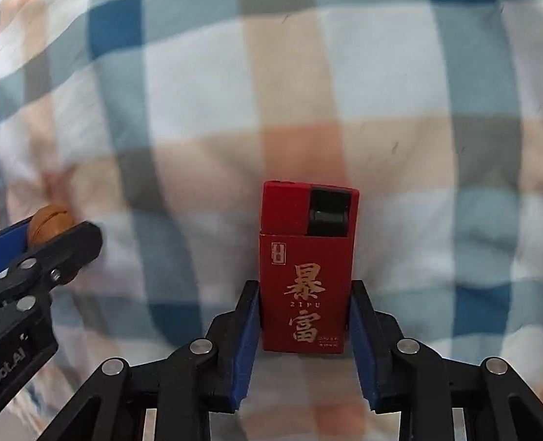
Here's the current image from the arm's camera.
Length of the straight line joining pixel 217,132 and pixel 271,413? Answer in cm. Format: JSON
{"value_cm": 14.3}
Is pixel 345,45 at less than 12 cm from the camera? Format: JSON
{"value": true}
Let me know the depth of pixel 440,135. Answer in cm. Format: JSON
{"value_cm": 9.4}
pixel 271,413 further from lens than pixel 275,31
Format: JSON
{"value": true}
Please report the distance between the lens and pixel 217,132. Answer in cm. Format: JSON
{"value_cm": 10.8}
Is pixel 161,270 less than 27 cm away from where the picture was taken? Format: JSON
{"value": true}
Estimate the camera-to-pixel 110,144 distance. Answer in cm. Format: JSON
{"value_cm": 11.7}
